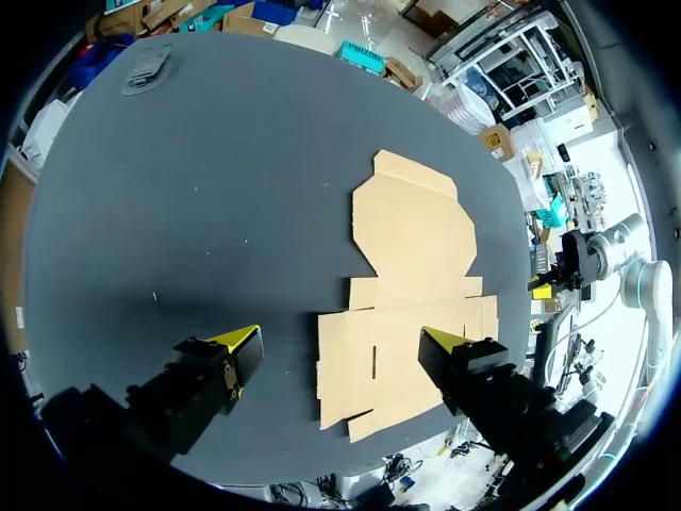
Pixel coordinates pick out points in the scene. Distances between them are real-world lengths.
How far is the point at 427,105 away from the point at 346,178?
32.7 centimetres

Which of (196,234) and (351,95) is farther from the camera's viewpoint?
(351,95)

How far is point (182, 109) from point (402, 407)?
19.51 inches

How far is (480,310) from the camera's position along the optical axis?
1.153 feet

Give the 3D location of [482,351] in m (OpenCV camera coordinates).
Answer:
(0.052, 0.038, 0.066)

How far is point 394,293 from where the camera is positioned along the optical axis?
0.896 ft

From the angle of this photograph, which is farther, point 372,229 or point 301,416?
point 372,229

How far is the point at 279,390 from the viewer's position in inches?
7.66

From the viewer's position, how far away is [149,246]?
0.528ft

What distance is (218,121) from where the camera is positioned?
0.21 metres

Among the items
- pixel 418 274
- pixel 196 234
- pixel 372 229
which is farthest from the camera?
pixel 418 274

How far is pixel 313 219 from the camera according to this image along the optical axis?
0.24 meters

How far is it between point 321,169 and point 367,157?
7.6 cm

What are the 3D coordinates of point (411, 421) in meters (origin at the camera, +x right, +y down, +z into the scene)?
(0.105, 0.261, 0.257)

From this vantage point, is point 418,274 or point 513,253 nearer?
point 418,274

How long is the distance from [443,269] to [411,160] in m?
0.18

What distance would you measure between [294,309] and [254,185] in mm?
136

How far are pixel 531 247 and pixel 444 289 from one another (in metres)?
1.18

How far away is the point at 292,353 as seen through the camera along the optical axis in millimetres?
209

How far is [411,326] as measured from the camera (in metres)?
0.28

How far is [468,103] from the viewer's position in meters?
1.26

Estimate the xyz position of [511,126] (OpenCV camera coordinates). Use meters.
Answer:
(2.634, -1.932, 2.353)

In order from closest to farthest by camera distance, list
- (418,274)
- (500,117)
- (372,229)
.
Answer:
(372,229)
(418,274)
(500,117)
